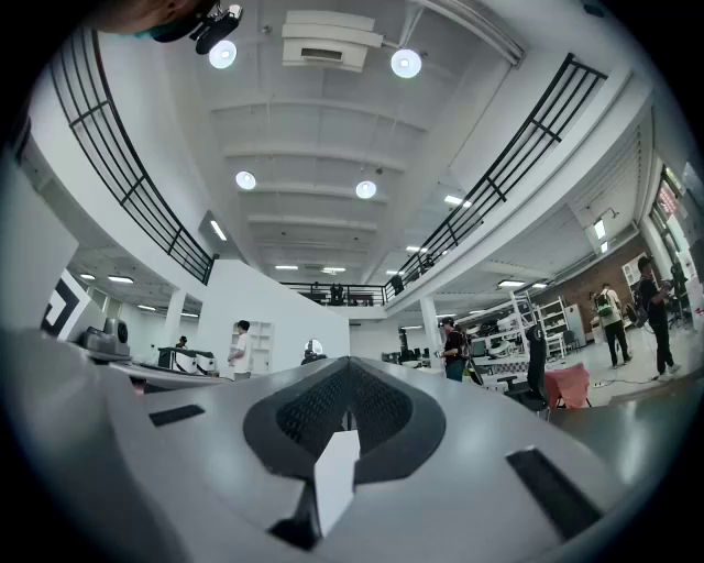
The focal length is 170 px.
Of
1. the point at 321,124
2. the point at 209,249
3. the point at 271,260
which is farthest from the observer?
the point at 271,260

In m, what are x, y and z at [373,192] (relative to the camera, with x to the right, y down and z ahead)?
(0.522, -2.107, 3.827)

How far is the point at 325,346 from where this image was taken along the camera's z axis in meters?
3.631

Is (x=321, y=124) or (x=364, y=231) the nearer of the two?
(x=321, y=124)

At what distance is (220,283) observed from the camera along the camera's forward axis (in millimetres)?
3650

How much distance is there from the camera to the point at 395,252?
7507mm

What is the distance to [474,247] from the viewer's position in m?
2.362

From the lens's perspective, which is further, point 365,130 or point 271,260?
point 271,260

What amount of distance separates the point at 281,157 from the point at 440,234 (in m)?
4.788

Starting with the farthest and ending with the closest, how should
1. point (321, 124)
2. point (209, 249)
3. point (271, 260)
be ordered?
point (271, 260), point (209, 249), point (321, 124)

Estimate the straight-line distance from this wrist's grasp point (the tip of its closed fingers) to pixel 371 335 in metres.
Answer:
6.516

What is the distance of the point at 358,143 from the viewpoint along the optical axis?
3.701 meters

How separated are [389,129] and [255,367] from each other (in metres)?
6.562

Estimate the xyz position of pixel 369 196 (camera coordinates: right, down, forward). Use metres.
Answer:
(0.419, -2.054, 3.907)

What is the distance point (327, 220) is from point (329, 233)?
0.733m

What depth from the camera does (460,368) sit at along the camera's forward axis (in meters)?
2.047

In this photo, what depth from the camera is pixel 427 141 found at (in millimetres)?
3422

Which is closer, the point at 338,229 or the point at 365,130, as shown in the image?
the point at 365,130

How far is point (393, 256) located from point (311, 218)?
4141 millimetres

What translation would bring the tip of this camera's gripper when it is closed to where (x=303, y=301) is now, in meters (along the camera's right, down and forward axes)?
(-1.195, 0.528, 3.827)

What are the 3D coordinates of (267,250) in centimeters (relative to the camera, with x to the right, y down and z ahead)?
(-389.7, -128.9, 712.9)

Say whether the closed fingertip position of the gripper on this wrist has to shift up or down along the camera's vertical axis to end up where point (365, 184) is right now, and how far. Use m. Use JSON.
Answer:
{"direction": "up", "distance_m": 2.296}

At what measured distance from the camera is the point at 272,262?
312.25 inches

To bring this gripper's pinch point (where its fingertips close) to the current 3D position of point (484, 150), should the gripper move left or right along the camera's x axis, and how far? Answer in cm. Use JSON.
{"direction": "right", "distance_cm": 247.6}

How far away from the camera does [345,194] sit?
16.540 ft

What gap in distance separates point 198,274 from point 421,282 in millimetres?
5937

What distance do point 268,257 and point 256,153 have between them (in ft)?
16.420
